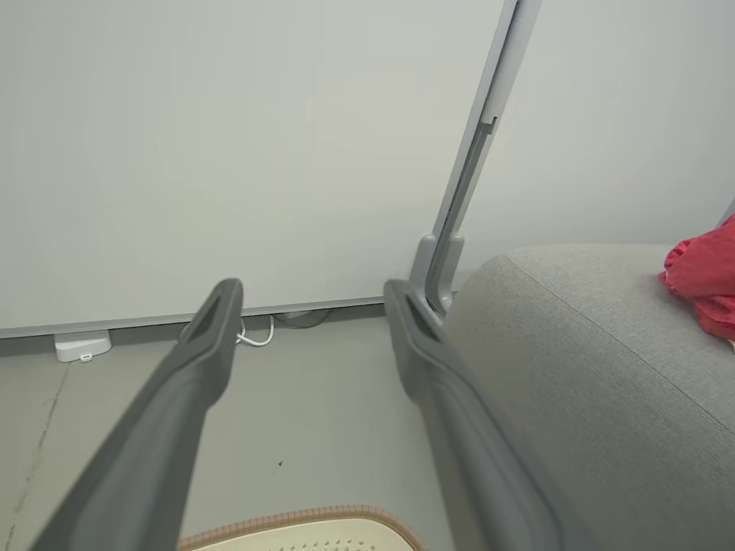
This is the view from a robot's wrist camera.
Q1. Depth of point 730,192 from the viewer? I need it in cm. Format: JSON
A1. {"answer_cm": 124.3}

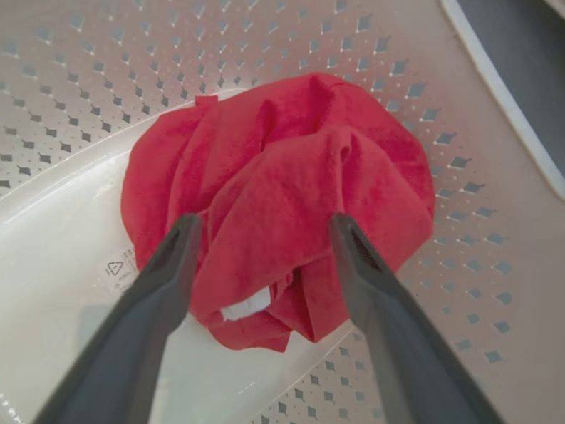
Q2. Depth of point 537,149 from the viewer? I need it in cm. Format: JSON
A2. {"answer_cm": 12.0}

